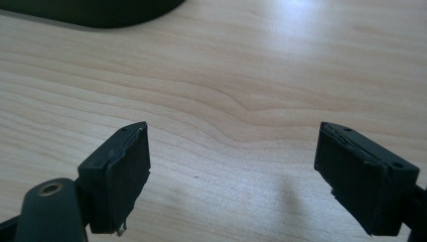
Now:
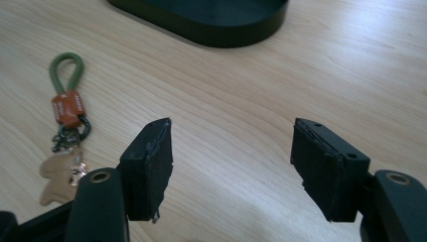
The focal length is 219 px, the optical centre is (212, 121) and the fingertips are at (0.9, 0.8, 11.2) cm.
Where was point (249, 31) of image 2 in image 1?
[159, 1]
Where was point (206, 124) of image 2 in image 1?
[113, 120]
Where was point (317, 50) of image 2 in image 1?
[237, 8]
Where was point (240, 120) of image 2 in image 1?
[156, 105]
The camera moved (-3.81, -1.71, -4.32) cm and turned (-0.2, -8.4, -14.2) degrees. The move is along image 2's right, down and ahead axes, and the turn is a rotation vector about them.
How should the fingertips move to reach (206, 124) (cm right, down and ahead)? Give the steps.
Match in image 1: (113, 120)
Lens distortion: small
With the camera's turn undone = (113, 120) rotated by (0.2, 8.4, 14.2) degrees = (152, 100)
Shift in x = 152 - 206 = -54 px
Pixels from centre = 152 - 212 = -60 px
Depth = (focal length * move right - pixels from centre * move ahead) / shift = (219 * (-3.81) - (-60) * (-4.32)) / (-54) = (-834.39 - 259.2) / (-54) = -1093.59 / (-54) = 20.3 cm
Right of the camera = (x - centre x) * depth / focal length = (206 - 212) * 20.3 / 219 = -0.6 cm
Down from the camera = (y - centre y) * depth / focal length = (124 - 121) * 20.3 / 219 = 0.3 cm
From the fingertips = (right, down, depth) - fingertips = (-0.6, 0.3, 20.3) - (0.9, 0.8, 11.2) = (-1.5, -0.5, 9.1) cm
Between the fingers? no
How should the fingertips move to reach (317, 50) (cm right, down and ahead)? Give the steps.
Match in image 1: (237, 8)
Lens distortion: small
With the camera's turn undone = (237, 8) rotated by (0.2, 8.4, 14.2) degrees = (299, 17)
Shift in y = 17 - 50 = -33 px
Pixels from centre = 17 - 121 = -104 px
Depth = (focal length * move down - pixels from centre * move ahead) / shift = (219 * (-1.71) - (-104) * (-4.32)) / (-33) = (-374.49 - 449.28) / (-33) = -823.77 / (-33) = 25.0 cm
Right of the camera = (x - centre x) * depth / focal length = (317 - 212) * 25.0 / 219 = 12.0 cm
Down from the camera = (y - centre y) * depth / focal length = (50 - 121) * 25.0 / 219 = -8.1 cm
From the fingertips = (right, down, depth) - fingertips = (12.0, -8.1, 25.0) - (0.9, 0.8, 11.2) = (11.1, -8.9, 13.8) cm
Between the fingers? no
